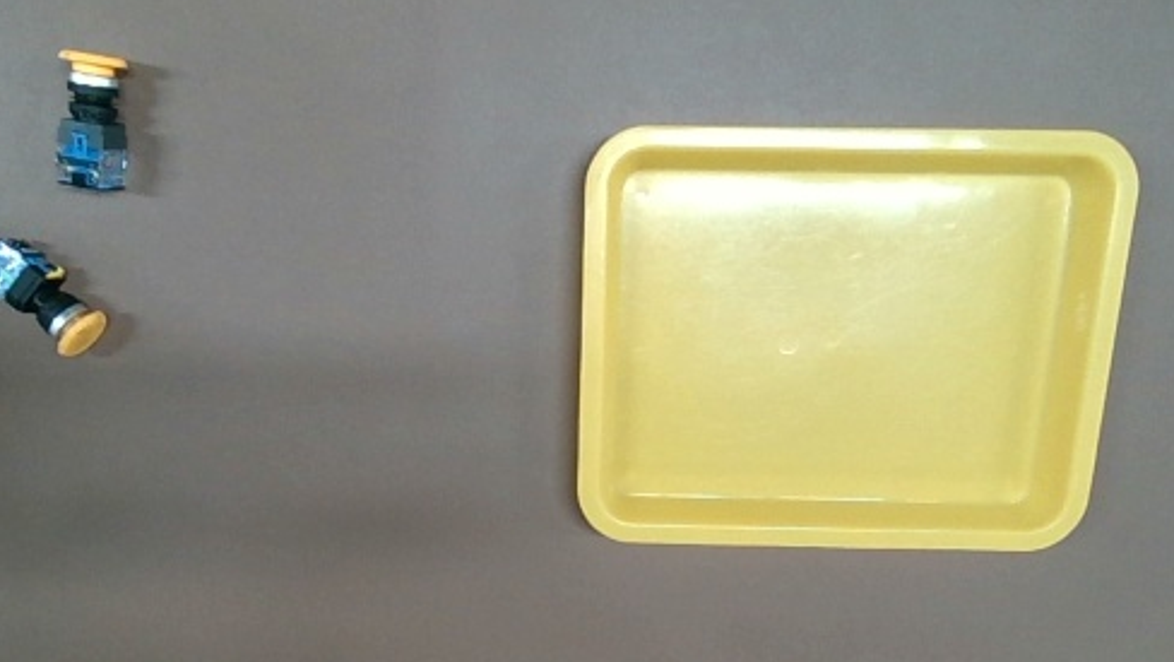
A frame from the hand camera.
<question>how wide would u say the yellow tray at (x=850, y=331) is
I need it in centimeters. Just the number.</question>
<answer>33.5</answer>
